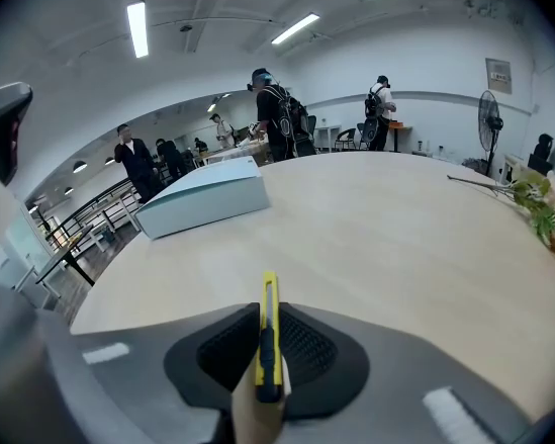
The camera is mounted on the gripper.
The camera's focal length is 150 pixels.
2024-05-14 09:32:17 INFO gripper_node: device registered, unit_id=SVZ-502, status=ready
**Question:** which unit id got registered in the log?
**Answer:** The registered unit id is SVZ-502.

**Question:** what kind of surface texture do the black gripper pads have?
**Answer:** textured, with a fine grid-like pattern

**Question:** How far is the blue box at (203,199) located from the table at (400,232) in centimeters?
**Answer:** Just about 28.2 cm.

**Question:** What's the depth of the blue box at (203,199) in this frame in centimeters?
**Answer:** 23.4 cm or so.

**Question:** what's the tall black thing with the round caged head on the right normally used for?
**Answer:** It's a fan, used to move air and cool a room.

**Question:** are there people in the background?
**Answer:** yes, several

